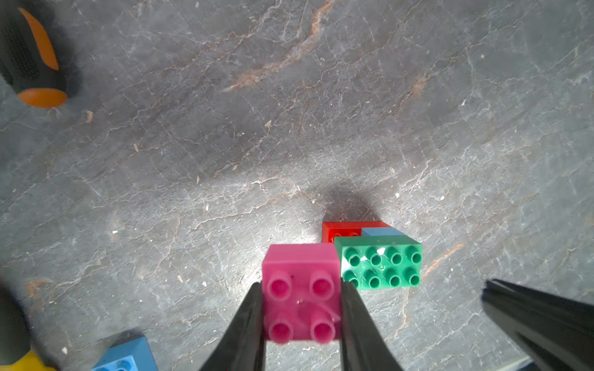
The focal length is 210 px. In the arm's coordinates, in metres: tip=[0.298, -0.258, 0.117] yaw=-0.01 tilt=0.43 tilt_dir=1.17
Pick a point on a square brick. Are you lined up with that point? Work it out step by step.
Square brick: pixel (302, 266)
Spot straight below the gripper: (299, 298)
Offset right in the image ≈ -0.001 m
Offset up in the image ≈ 0.019 m
Image right, in the arm's axes = (cos(yaw), sin(yaw)) = (cos(-0.01), sin(-0.01)) = (1.000, -0.010)
Image up, in the arm's axes = (-sin(yaw), cos(yaw)) = (0.010, 1.000)
Move = offset right × image right + offset up × image up = -0.001 × (1.000, -0.010) + 0.019 × (0.010, 1.000) = (-0.001, 0.019) m
New position = tip + move = (0.298, -0.258) + (-0.001, 0.019) = (0.297, -0.239) m
Distance to move = √((-0.001)² + 0.019²) = 0.019 m
Lined up (within 0.02 m)? 0.019 < 0.02, so yes
